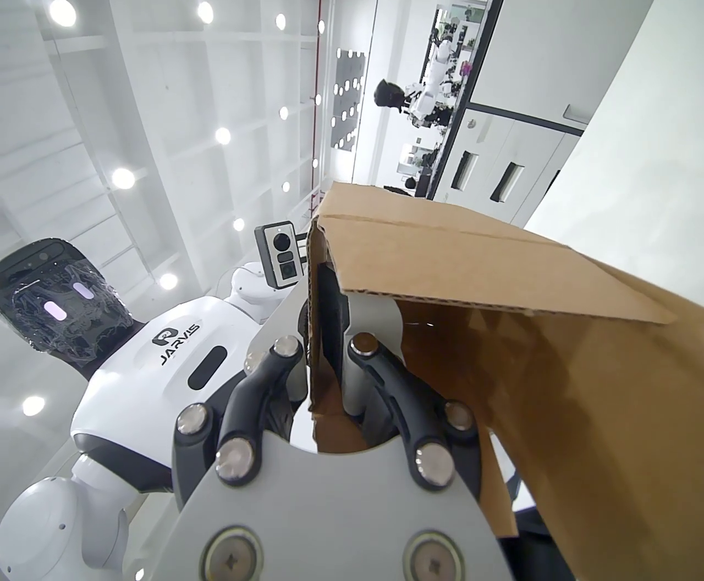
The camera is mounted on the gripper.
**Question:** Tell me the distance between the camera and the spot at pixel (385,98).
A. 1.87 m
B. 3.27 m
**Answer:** A

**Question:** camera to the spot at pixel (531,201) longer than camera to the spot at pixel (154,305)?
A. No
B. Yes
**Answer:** A

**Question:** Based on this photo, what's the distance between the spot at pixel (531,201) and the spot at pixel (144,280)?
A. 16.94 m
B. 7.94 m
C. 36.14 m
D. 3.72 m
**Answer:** D

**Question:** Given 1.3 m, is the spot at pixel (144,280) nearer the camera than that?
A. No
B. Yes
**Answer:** A

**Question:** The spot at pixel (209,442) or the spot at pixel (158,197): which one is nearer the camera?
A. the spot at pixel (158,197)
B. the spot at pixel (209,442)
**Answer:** B

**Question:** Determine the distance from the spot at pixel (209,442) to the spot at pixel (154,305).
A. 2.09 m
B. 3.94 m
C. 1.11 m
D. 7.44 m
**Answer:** B

